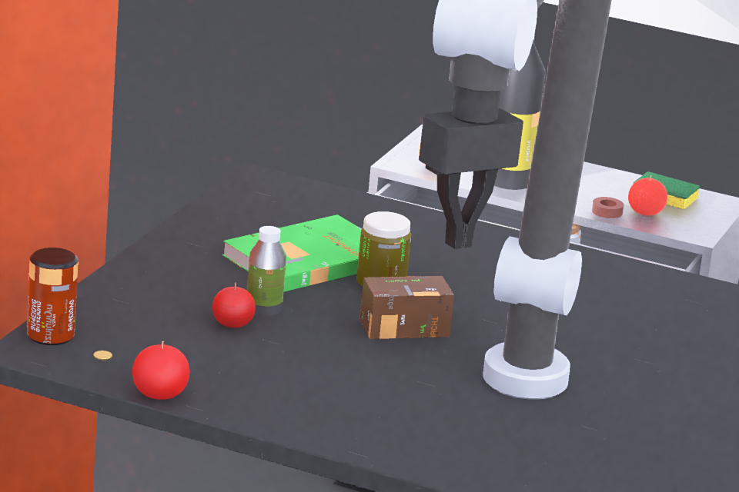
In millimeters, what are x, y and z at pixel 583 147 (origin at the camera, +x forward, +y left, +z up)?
(3635, -287, 132)

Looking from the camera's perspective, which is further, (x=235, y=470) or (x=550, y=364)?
(x=235, y=470)

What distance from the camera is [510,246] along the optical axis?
144.59 inches

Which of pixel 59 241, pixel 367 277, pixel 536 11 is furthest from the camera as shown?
pixel 59 241

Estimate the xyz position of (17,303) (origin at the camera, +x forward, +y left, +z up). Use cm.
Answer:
(432.2, 56.2, -9.1)

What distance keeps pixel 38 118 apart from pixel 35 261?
59.5 centimetres

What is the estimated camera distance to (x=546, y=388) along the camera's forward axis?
3.703 m

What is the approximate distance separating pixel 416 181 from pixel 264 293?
140.0 centimetres

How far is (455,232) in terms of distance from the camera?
319.9cm

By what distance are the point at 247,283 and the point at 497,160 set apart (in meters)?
0.797

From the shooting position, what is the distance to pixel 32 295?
3.709 metres

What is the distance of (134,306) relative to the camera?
12.691 feet

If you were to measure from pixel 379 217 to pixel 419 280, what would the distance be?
0.146 meters

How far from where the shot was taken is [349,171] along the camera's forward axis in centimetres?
689.4

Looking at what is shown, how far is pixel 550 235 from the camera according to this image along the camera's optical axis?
3.645 metres

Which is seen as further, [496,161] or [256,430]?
[256,430]

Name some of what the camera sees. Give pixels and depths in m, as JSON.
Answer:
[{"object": "jar", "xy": [383, 246], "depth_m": 3.943}, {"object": "box", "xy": [406, 307], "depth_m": 3.828}]

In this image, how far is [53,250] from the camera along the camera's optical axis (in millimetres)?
3724
